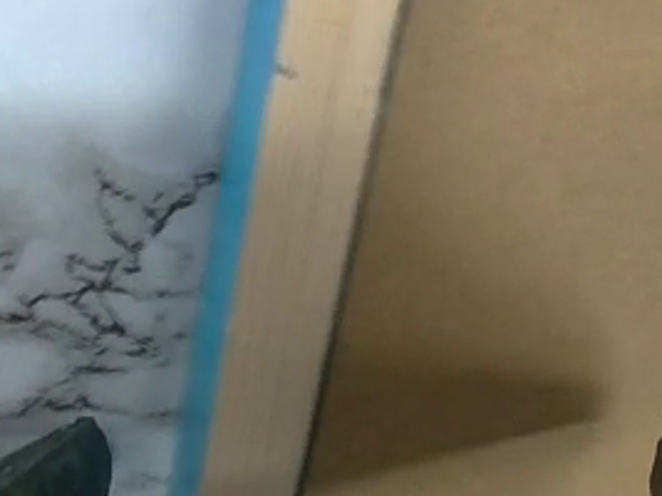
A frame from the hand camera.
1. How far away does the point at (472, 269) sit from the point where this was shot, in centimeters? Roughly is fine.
15 centimeters, roughly.
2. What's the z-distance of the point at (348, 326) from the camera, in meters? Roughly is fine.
I'd estimate 0.15 meters.
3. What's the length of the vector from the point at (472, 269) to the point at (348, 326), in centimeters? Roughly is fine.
That's roughly 2 centimeters.
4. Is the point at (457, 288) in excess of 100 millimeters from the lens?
yes
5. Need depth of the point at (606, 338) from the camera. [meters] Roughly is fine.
Close to 0.17 meters.
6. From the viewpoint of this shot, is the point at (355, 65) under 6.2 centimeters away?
no
